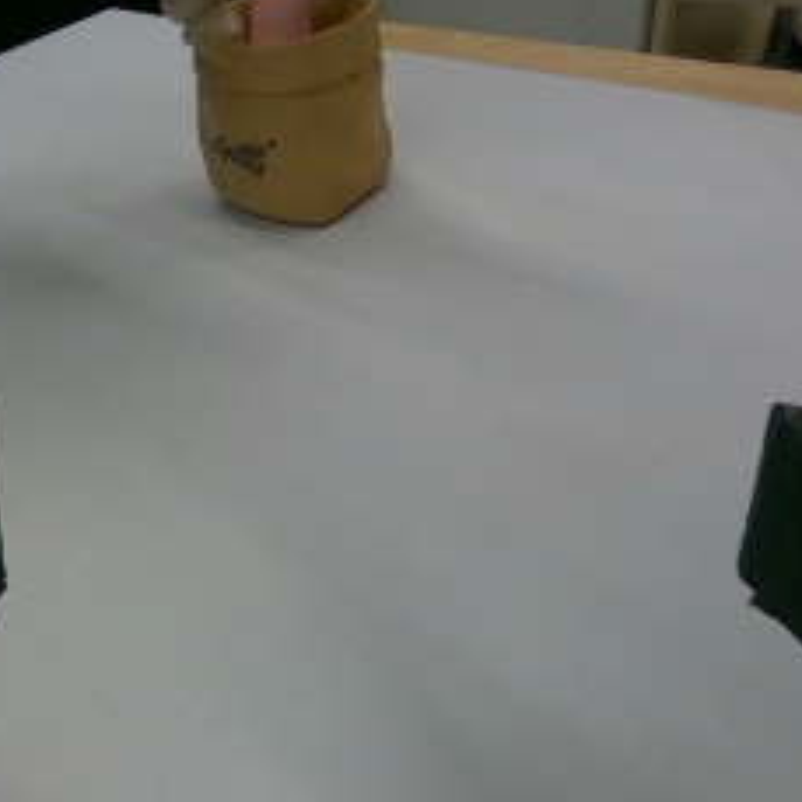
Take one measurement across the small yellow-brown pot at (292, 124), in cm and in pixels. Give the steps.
Real span ~ 7.3 cm
Opposite edges: (201, 117), (379, 99)
Span in pixels = sqrt((379 - 201)**2 + (117 - 99)**2) = 179 px
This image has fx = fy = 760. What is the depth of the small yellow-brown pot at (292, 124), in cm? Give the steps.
Distance = focal length * real span / span in pixels = 760 * 7.3 / 179 = 31.0 cm
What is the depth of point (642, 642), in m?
0.164
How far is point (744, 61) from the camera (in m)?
1.648
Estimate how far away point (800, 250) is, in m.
0.259
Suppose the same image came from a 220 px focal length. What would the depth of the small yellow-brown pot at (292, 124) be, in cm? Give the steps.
Distance = focal length * real span / span in pixels = 220 * 7.3 / 179 = 9.0 cm
